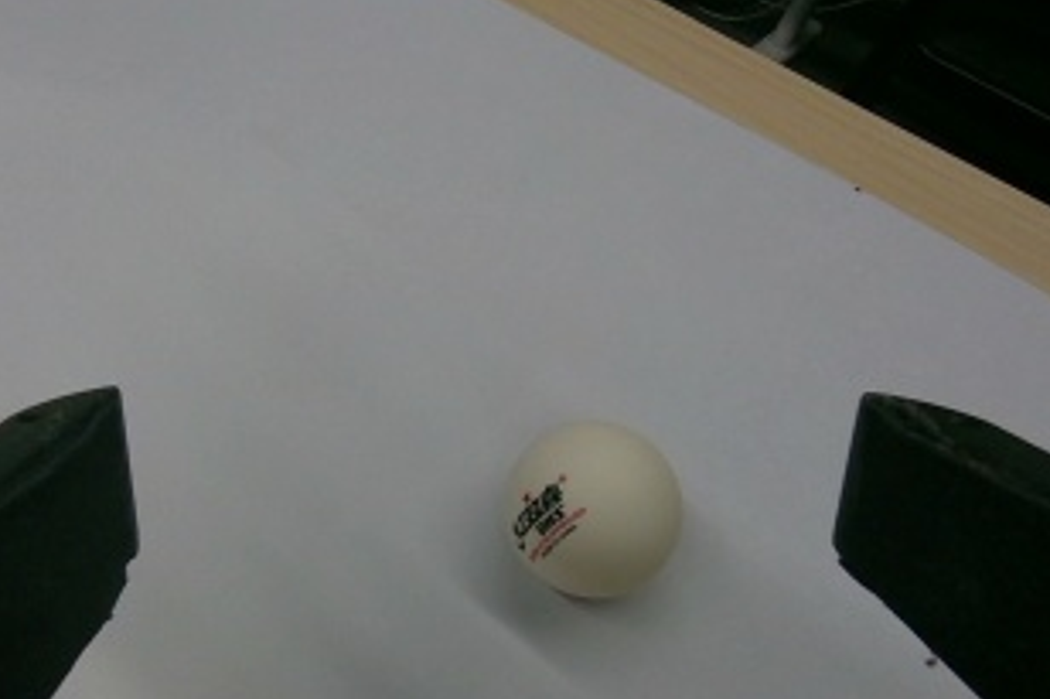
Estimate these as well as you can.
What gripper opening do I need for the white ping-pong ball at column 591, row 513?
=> Maybe 0.037 meters.
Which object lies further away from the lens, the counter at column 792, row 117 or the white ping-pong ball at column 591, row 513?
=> That would be the counter.
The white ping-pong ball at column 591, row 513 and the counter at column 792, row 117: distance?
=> About 0.265 meters.
